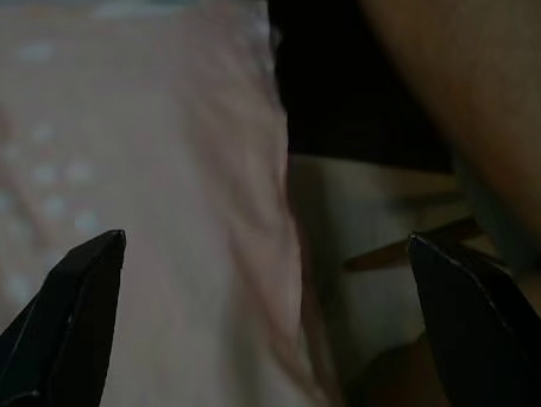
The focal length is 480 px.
### Need depth of point x=209, y=280 from the camera. Report lengths in cm. Leave out the unit.
21.2

### Checking: how far is point x=455, y=319 from point x=429, y=269 (cm)? Leave out the unit.
1.4

### What's the straight distance from point x=192, y=223 over to point x=183, y=143 (cm)? Leave out the unit.
4.9

### So is point x=104, y=357 further from the camera than 23 cm, would you say? Answer yes or no.
no

### Which is the far one, point x=429, y=269 or point x=284, y=154?
point x=284, y=154

### Please give distance of point x=104, y=357 from point x=209, y=280. Report lengths in cm. Leave out the unit.
12.1

### How far into the scene is point x=192, y=223, counting from the camera (cm)? Leave out the unit.
22.5

### What's nearer the camera in this picture, point x=455, y=319 or point x=183, y=143?
point x=455, y=319

